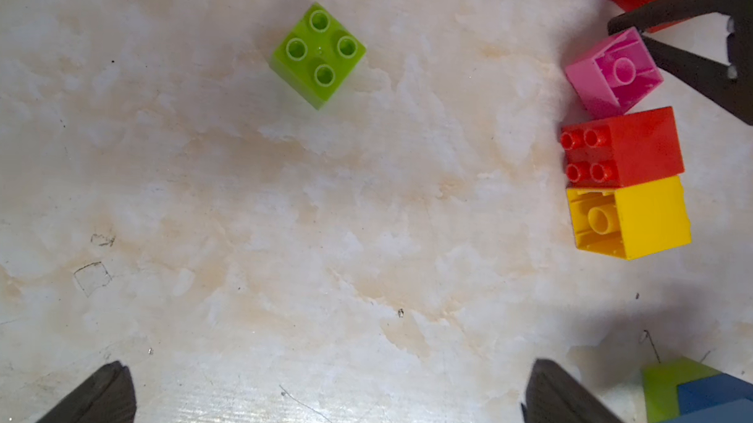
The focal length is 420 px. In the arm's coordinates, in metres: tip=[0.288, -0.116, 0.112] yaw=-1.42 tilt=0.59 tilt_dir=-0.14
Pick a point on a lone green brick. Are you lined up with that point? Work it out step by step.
Lone green brick: pixel (318, 54)
Going straight down, the gripper lands at: (282, 291)
Error right in the image ~ 0.013 m
Error up in the image ~ 0.101 m
Image right, in the arm's axes = (cos(yaw), sin(yaw)) = (cos(-1.42), sin(-1.42)) = (0.150, -0.989)
Image up, in the arm's axes = (-sin(yaw), cos(yaw)) = (0.989, 0.150)
Move = error right * image right + error up * image up = 0.013 * (0.150, -0.989) + 0.101 * (0.989, 0.150) = (0.102, 0.002) m
Goal = tip + move = (0.288, -0.116) + (0.102, 0.002) = (0.390, -0.114) m
Length of the move = sqrt(0.102**2 + 0.002**2) = 0.102 m
Lined up (within 0.02 m)? 0.102 >= 0.02, so no
